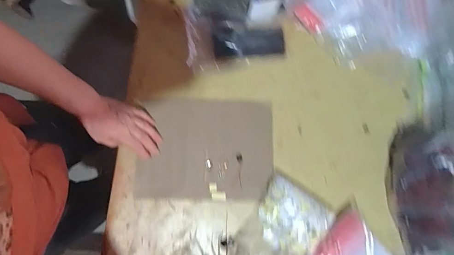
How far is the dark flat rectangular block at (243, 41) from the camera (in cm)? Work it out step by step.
Edge pixels: (211, 44), (285, 41)
True size ≈ 16.9 cm
Size in the image = √((285 − 211)² + (44 − 41)²) = 74 px
Focal length ≈ 270 px
Depth = focal length × true size / size in the image = 270 × 16.9 / 74 = 61.7 cm
